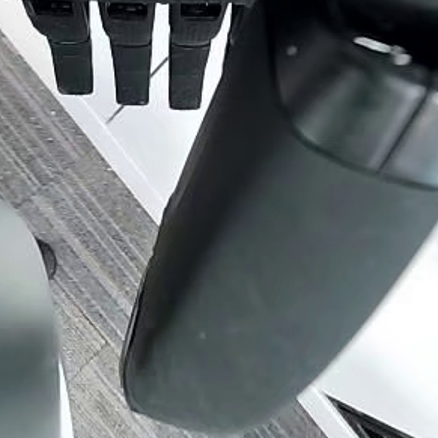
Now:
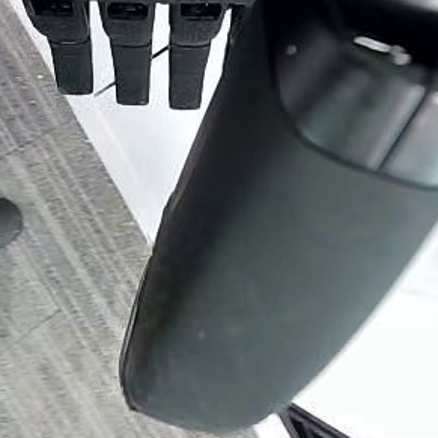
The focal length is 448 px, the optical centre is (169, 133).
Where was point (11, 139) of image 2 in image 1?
[33, 179]
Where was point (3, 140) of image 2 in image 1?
[26, 181]
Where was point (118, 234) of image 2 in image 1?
hidden
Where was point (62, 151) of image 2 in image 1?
[86, 183]
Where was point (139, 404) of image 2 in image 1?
on the gripper
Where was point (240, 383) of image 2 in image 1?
on the gripper
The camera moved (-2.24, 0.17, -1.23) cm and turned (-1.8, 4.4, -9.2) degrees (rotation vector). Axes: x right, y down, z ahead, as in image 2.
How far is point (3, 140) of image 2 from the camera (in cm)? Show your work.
Match in image 1: (26, 181)
Lens distortion: small
Corrected for the turn = (26, 181) rotated by (1.8, -4.4, 9.2) degrees = (-17, 141)
Disparity in x = -17 - 3 = -20 px
Pixels from centre = -17 - 169 = -186 px
Depth = (focal length * move right - pixels from centre * move ahead) / disparity = (448 * (-2.24) - (-186) * (-1.23)) / (-20) = (-1003.52 - 228.78) / (-20) = -1232.3 / (-20) = 61.6 cm
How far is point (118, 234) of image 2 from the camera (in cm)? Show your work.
Match in image 1: hidden, so can't triangulate
Estimated depth: about 65.7 cm
